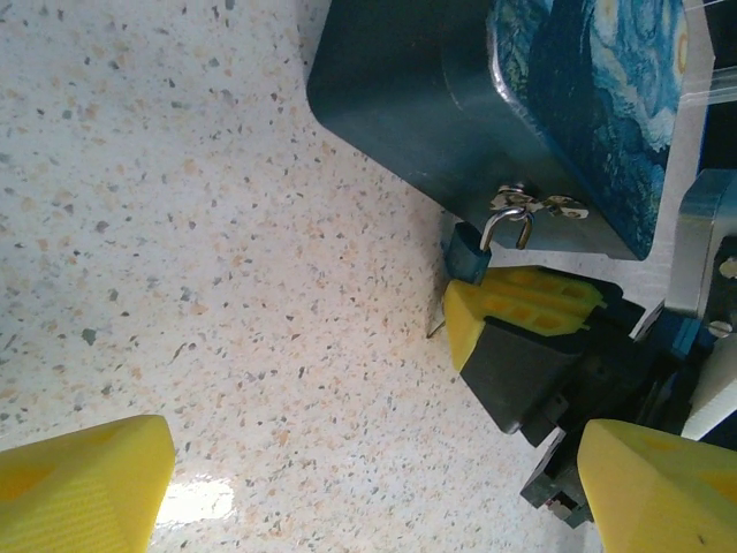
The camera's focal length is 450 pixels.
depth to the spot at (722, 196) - 12.4 centimeters
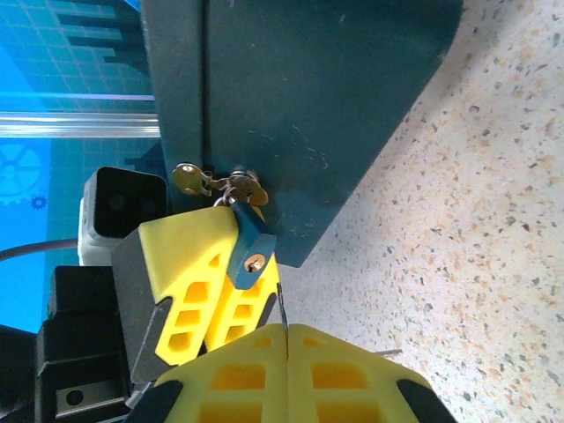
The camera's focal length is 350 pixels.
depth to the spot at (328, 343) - 7.9 centimeters
